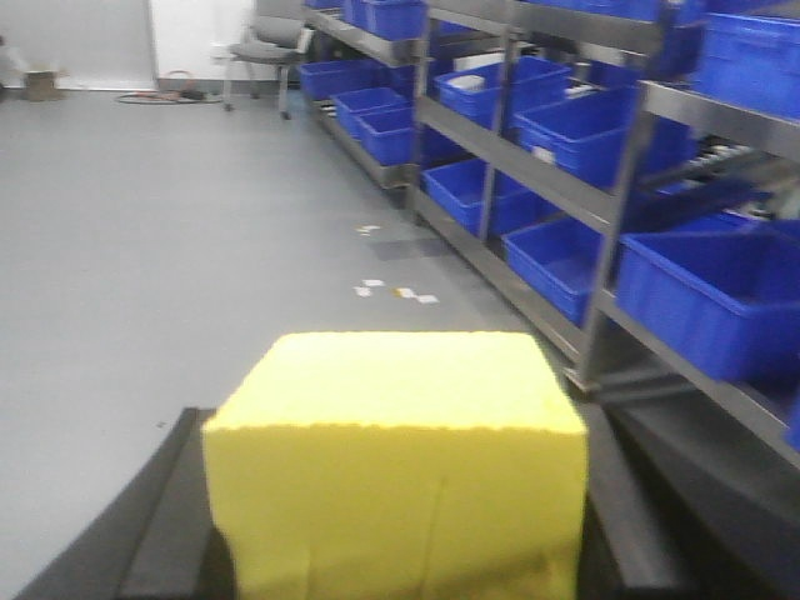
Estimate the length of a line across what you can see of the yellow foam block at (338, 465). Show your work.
Actual size ≈ 5.0 cm
Edge pixels: (205, 465), (586, 465)
Apparent size = 586 − 205 = 381 px
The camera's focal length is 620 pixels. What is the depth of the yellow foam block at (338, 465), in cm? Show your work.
Distance = focal length × actual size / apparent size = 620 × 5.0 / 381 = 8.1 cm
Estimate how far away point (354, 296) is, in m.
2.147
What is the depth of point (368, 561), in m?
0.084
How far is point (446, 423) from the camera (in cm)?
8.0
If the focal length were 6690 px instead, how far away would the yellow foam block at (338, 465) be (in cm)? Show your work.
Distance = focal length × actual size / apparent size = 6690 × 5.0 / 381 = 87.8 cm
